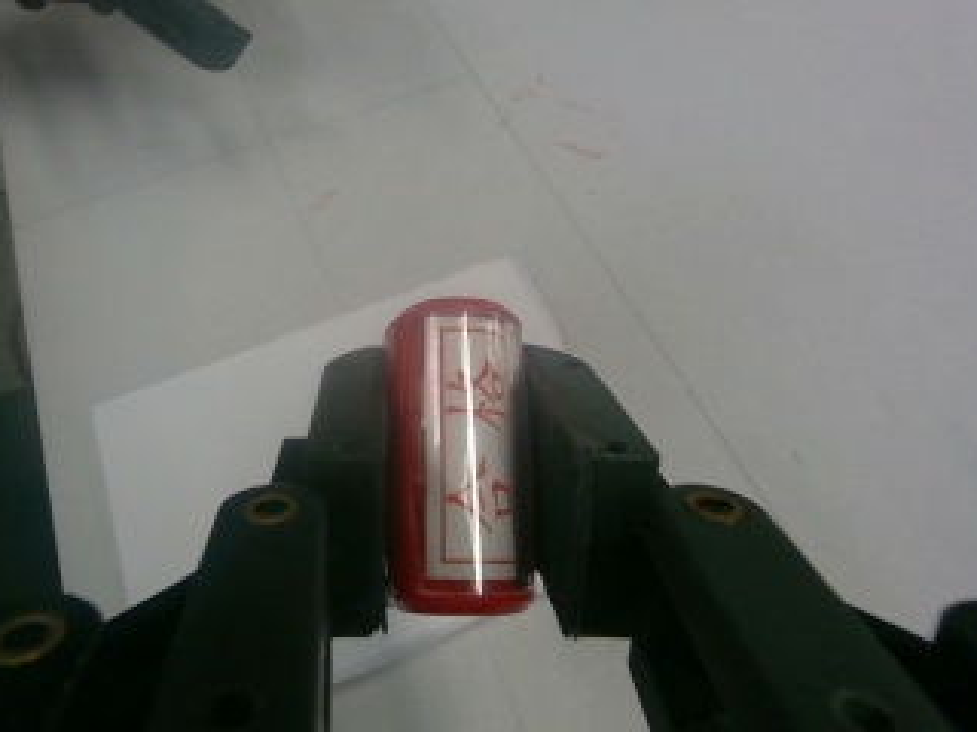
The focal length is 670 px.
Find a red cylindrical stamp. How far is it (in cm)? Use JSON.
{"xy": [459, 553], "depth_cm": 8.2}
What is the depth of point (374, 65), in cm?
28.8
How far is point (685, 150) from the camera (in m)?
0.255
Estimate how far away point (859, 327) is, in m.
0.215
